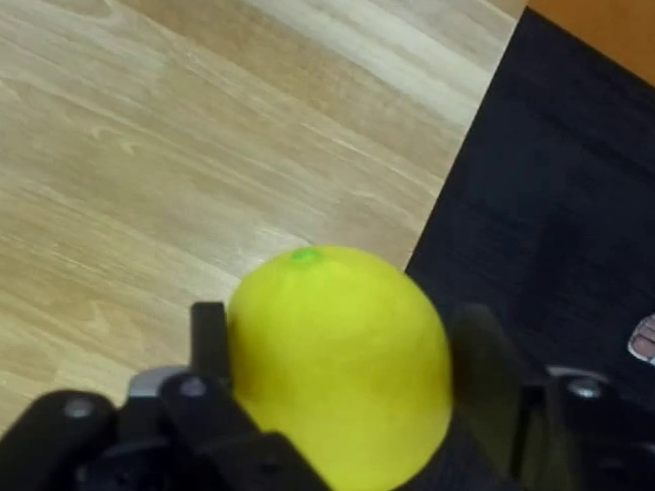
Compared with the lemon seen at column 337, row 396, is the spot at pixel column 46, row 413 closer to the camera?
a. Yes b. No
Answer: a.
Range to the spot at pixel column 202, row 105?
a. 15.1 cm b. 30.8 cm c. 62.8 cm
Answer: b.
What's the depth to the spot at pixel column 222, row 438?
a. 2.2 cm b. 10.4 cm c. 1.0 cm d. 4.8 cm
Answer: b.
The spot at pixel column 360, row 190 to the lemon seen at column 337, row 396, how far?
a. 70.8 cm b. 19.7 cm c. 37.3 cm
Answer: b.
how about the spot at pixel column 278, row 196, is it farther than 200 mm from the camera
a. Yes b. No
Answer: a.
